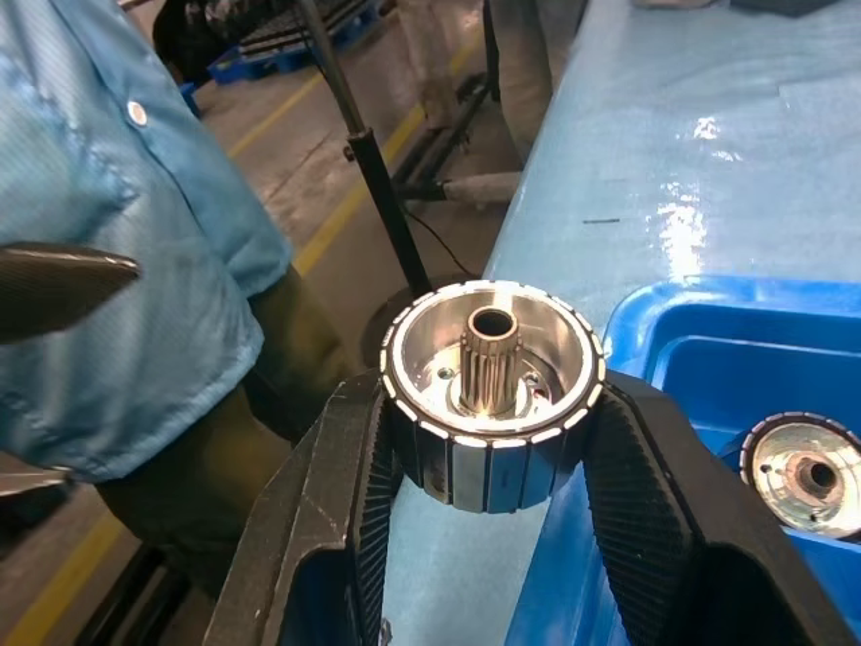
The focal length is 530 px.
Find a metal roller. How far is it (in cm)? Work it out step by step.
Position in the image: (494, 369)
Edges: (476, 282), (519, 508)
Apparent size = sqrt((519 - 476)**2 + (508 - 282)**2) = 230 px
Actual size ~ 4.0 cm
Depth = focal length * actual size / apparent size = 530 * 4.0 / 230 = 9.2 cm
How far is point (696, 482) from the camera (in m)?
0.06
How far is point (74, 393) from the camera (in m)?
0.43
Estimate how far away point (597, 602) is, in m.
0.11
